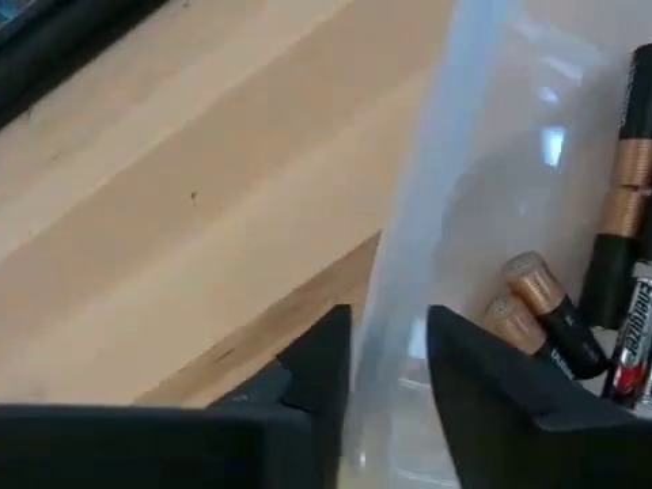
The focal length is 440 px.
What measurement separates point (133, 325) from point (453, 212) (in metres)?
0.134

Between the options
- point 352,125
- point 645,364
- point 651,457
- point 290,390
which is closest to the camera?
point 651,457

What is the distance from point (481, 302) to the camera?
6.38 inches

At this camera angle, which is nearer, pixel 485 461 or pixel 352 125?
pixel 485 461

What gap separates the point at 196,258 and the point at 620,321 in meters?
0.155

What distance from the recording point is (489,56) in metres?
0.167

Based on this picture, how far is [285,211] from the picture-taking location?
17.2cm

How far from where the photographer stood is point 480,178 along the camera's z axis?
0.546ft

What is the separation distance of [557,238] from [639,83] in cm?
6.1

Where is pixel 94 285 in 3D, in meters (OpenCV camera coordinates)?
(-0.095, 0.017, 0.181)

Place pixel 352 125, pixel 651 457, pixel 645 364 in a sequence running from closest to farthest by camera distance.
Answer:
pixel 651 457 < pixel 645 364 < pixel 352 125

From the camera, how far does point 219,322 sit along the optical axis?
17.3cm

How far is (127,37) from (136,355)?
0.132 m

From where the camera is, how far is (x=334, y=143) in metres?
0.171

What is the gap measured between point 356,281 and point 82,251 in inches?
4.50

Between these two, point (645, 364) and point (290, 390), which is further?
point (645, 364)

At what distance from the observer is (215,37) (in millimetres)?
180

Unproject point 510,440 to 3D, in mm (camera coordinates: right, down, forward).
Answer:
(26, 28, 61)

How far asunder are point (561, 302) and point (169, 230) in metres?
0.149

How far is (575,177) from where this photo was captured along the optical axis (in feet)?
0.533

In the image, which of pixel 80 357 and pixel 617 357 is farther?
pixel 80 357

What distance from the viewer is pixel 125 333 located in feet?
0.582

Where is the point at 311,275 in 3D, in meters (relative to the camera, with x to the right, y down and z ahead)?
(-0.005, 0.012, 0.169)
